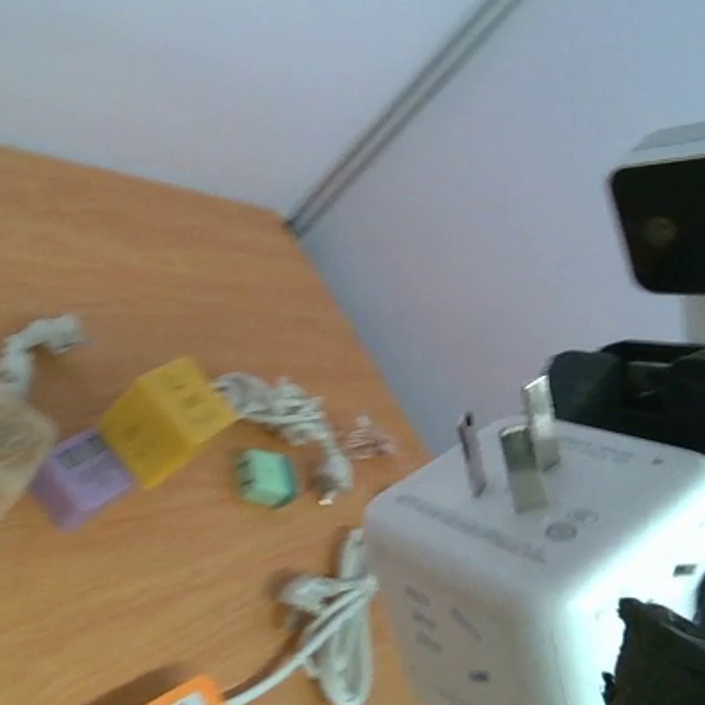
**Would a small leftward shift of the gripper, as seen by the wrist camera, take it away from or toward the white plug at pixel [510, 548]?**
away from

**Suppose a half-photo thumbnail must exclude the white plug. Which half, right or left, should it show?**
left

